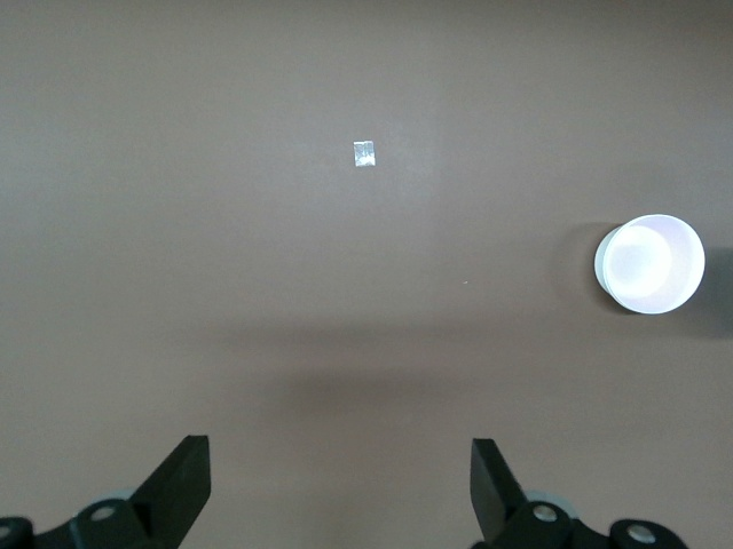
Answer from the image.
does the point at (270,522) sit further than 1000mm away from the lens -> no
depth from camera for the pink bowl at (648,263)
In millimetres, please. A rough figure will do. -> Estimated at 562mm.
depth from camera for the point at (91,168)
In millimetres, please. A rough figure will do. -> I'd say 549mm.
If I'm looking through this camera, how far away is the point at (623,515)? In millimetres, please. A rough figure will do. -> Somewhere near 605mm.
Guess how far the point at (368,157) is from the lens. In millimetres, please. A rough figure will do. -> About 552mm.
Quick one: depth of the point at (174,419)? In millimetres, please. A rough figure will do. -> Roughly 585mm.
